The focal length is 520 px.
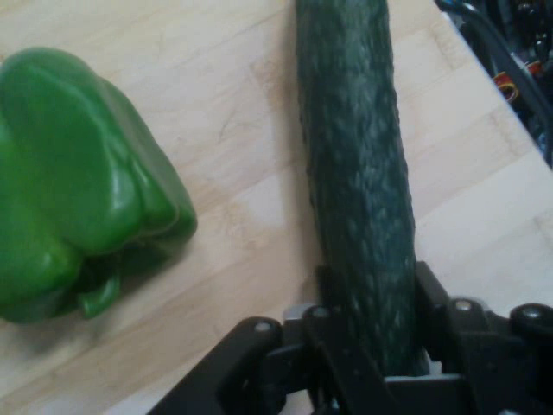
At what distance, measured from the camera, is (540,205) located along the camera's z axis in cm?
22.8

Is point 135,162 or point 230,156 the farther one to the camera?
point 230,156

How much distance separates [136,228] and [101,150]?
2.6 centimetres

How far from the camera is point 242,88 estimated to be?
8.92 inches

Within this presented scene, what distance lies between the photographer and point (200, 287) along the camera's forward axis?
21.3 centimetres

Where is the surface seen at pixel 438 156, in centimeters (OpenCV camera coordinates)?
(7.0, -2.2, 22.9)

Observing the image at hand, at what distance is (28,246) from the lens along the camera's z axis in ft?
0.499

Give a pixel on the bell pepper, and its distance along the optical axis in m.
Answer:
(79, 181), 0.157 m

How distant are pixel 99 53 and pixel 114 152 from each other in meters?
0.089

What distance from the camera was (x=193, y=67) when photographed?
0.227 metres

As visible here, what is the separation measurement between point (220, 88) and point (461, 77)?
108 mm

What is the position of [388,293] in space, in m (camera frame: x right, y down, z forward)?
(0.033, 0.026, 0.155)

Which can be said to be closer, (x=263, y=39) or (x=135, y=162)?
(x=135, y=162)

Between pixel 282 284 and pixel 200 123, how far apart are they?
77 millimetres

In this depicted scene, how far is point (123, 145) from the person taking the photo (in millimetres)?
160

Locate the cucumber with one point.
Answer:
(354, 173)

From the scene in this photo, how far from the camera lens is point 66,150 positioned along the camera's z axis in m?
0.159

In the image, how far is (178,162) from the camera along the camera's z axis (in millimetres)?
220
